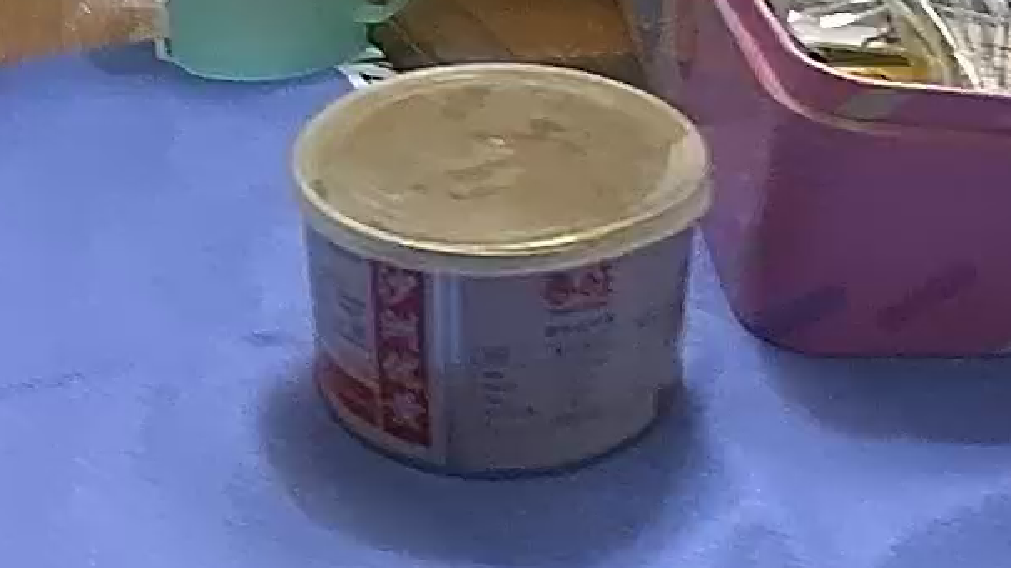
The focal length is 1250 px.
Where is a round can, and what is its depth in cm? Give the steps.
Position in the image: (493, 221)
Edge pixels: (309, 269), (687, 269)
Span in the image = 687 - 309 = 378 px
Real span: about 7.2 cm
Depth = focal length * real span / span in the image = 1250 * 7.2 / 378 = 23.8 cm
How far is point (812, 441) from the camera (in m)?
0.258
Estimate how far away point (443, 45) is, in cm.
41.5
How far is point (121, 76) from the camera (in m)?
0.415
